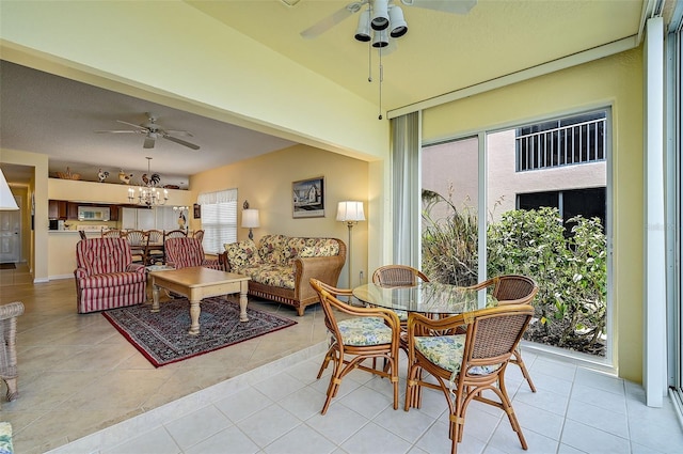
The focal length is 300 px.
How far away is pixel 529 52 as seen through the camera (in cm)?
270

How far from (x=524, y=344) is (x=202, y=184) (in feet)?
27.6

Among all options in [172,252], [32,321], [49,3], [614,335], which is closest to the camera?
[49,3]

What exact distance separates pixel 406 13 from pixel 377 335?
7.81 ft

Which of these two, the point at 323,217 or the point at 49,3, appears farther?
the point at 323,217

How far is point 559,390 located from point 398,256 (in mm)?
2096

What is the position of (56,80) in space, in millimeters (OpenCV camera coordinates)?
(-3078, -1577, 3195)

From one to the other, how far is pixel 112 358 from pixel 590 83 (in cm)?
497

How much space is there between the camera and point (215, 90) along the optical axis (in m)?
2.38

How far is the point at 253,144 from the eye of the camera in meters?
5.61

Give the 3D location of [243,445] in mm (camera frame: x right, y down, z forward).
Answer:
(-564, 1264, 1712)

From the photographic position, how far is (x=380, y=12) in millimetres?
1596

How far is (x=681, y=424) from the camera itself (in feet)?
6.22

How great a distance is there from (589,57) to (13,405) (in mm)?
5158

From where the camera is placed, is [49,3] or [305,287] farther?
[305,287]

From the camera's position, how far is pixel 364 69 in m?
3.03

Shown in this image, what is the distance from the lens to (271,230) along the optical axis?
20.1 feet

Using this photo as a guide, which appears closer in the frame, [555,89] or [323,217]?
[555,89]

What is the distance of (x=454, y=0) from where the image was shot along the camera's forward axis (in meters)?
1.60

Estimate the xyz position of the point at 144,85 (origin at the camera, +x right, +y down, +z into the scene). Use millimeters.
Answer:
(-1354, -968, 2037)

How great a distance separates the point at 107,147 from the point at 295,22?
530cm

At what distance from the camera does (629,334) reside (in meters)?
2.49

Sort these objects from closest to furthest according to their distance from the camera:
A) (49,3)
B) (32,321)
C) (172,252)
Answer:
(49,3) < (32,321) < (172,252)
